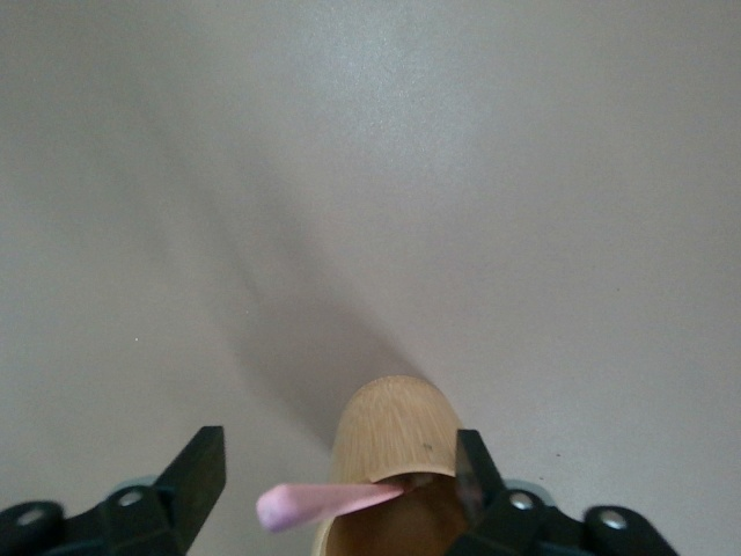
**Question:** left or right of the gripper, the orange-brown cup at [394, 428]? Tell me briefly.
**Answer:** Right, judging by the image.

**Question:** Distance from the jaw tips to the orange-brown cup at [394, 428] along the approach axis? In centimeters, please. Tell me briefly.
**Answer:** The orange-brown cup at [394, 428]: 4.1 centimetres.

**Question:** To get my fingers lined up with the chopstick at [329, 502], which way and how far do I move sideways? In centimeters, please. Tell me briefly.
**Answer:** Best guess: 0.1 centimetres to the left.

